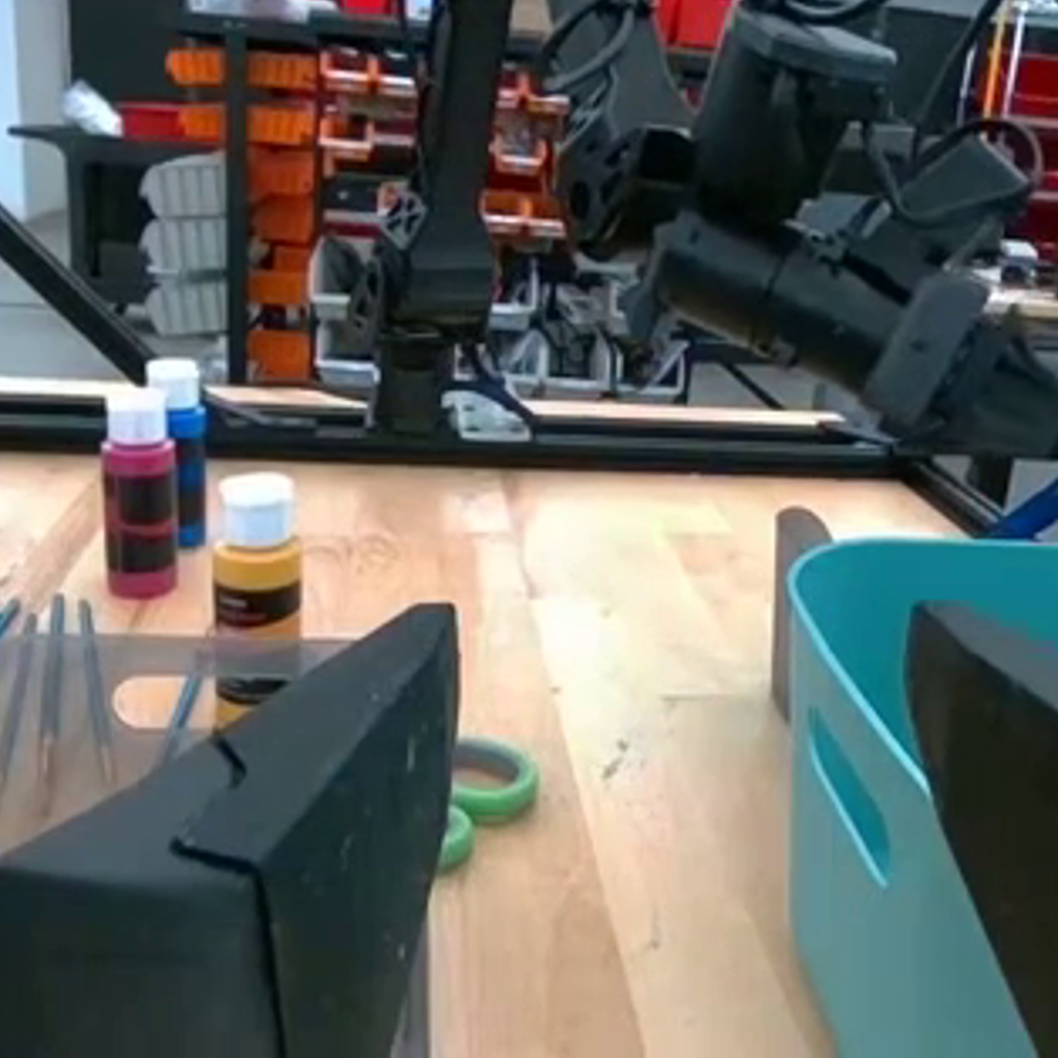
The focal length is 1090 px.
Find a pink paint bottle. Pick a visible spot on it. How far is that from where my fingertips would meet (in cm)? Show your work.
Where the fingertips would meet: pixel (682, 644), depth: about 10.9 cm
Pink paint bottle: pixel (139, 449), depth: about 51.7 cm
Forward = object depth - fingertip depth = 51.7 - 10.9 = 40.8 cm
Right of the fingertips: about -21.9 cm
Down from the fingertips: about -2.3 cm
Distance = sqrt(forward^2 + right^2 + down^2) = sqrt(40.8^2 + (-21.9)^2 + (-2.3)^2) = 46.4 cm
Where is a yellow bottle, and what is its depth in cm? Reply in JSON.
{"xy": [257, 557], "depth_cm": 42.7}
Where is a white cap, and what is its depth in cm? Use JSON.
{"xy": [257, 490], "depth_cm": 43.0}
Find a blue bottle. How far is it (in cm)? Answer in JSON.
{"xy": [176, 379], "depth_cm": 56.5}
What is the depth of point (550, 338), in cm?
248.0
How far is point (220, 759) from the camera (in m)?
0.070
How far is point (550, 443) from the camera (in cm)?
77.4
